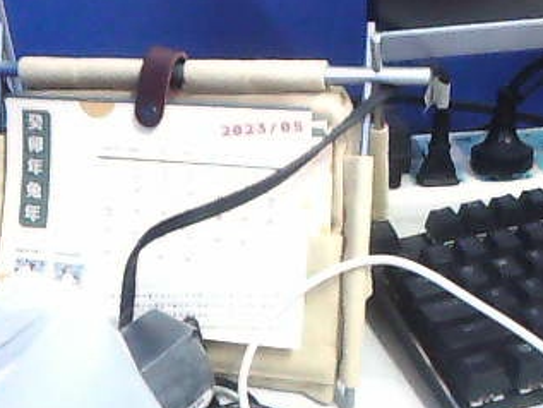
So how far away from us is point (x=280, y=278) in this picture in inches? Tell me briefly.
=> Around 14.3 in.
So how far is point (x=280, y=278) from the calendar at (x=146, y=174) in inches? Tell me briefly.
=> approx 3.2 in
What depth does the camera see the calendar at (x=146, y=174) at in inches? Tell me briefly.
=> I'd estimate 14.8 in.
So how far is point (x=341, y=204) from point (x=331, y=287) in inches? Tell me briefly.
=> The distance is about 1.5 in.
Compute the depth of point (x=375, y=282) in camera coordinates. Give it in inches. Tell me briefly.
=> 16.7 in.
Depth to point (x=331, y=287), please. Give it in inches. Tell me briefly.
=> About 14.2 in.
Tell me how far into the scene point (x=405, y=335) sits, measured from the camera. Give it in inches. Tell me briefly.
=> Estimated at 15.4 in.
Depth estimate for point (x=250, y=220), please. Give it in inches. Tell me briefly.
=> Its depth is about 14.4 in.
